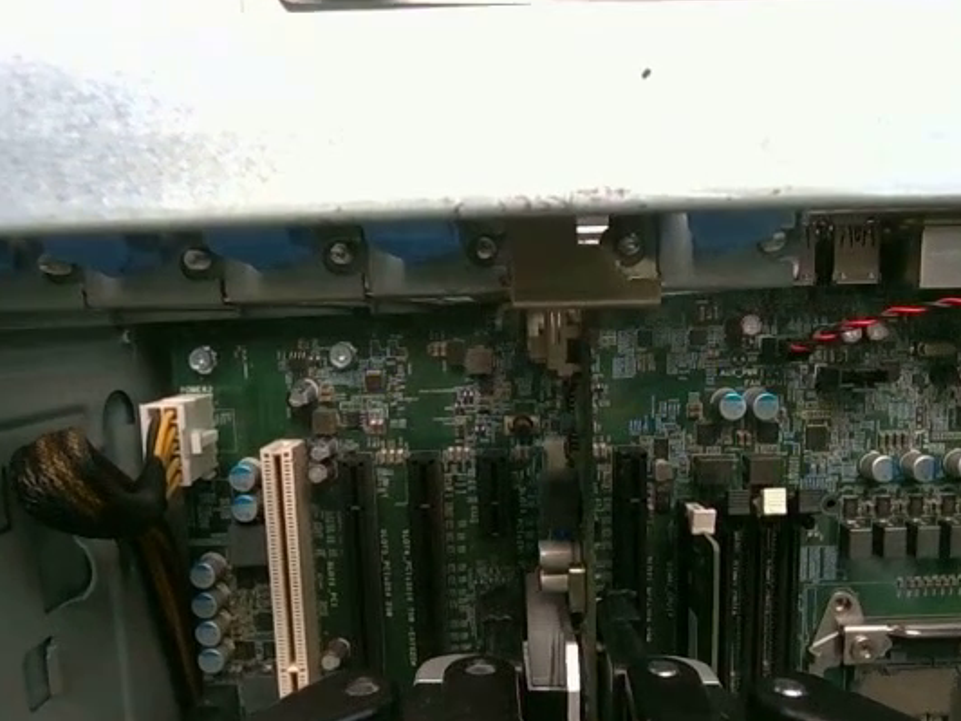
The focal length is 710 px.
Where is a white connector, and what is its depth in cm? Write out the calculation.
Location: (194, 411)
Edges: (173, 395), (188, 485)
Size in pixels = √((188 − 173)² + (485 − 395)²) = 91 px
Actual size ≈ 2.5 cm
Distance = focal length × actual size / size in pixels = 710 × 2.5 / 91 = 19.5 cm
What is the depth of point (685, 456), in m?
0.216
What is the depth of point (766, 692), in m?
0.100
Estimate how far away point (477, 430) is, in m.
0.214
